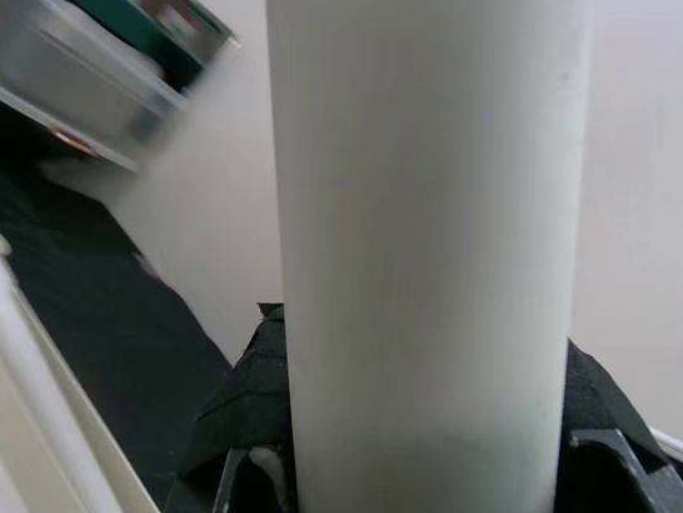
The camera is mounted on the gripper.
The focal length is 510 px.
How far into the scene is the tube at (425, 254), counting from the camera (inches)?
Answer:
2.1 inches.
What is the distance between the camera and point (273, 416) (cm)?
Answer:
6.4 centimeters.
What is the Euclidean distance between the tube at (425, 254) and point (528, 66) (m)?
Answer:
0.023 meters.
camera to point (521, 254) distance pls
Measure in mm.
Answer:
54 millimeters.
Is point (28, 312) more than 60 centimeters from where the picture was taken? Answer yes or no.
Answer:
No.
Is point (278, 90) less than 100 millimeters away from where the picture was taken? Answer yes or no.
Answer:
Yes.
